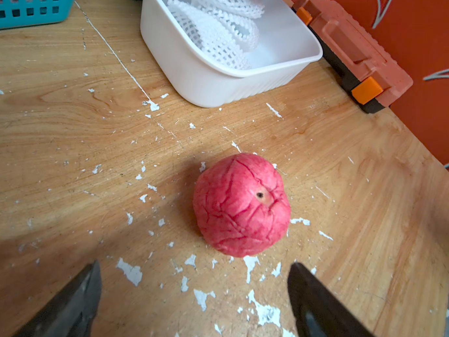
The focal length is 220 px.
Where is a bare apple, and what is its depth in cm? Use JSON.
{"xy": [241, 204], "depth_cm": 13.8}
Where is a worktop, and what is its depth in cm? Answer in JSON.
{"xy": [15, 129], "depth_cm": 16.0}
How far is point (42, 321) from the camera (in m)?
0.064
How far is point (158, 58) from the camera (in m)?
0.242
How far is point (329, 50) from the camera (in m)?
0.443
